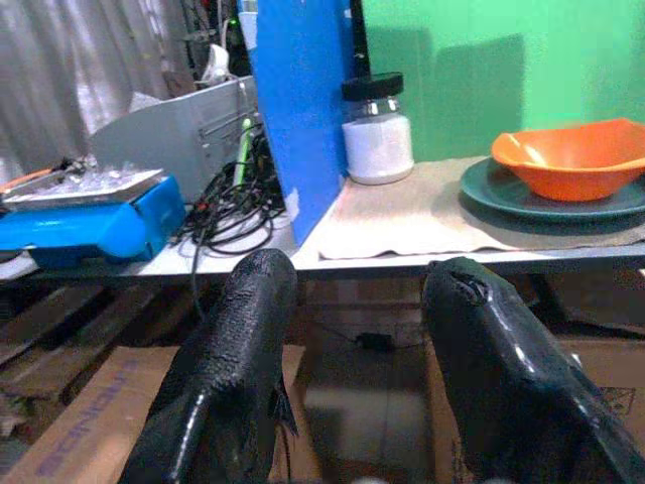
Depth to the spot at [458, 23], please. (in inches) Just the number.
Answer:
24
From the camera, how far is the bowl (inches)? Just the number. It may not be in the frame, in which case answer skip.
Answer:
21
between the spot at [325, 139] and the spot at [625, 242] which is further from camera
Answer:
spot at [325, 139]
